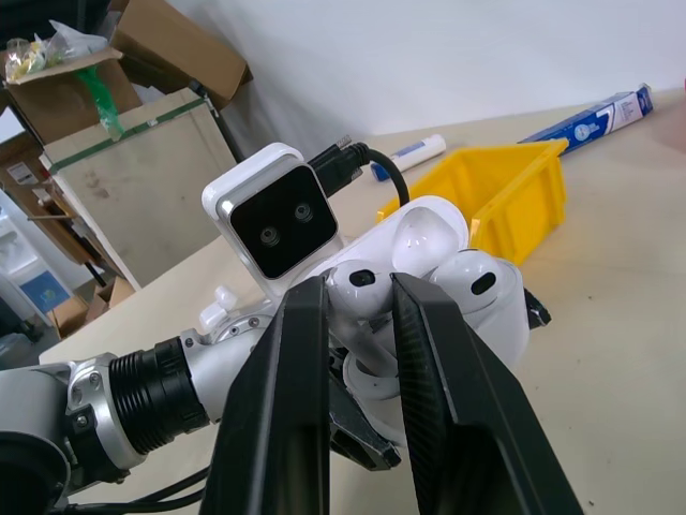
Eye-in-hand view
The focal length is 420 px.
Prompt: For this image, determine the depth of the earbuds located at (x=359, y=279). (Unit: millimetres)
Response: About 100 mm

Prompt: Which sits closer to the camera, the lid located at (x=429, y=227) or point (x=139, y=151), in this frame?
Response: The lid located at (x=429, y=227)

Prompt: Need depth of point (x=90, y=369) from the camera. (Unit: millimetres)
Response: About 228 mm

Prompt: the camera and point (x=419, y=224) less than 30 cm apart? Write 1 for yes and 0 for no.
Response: 1

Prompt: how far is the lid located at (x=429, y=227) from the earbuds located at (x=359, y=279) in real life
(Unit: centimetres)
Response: About 3.2 cm

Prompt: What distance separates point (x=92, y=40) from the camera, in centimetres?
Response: About 99.6 cm

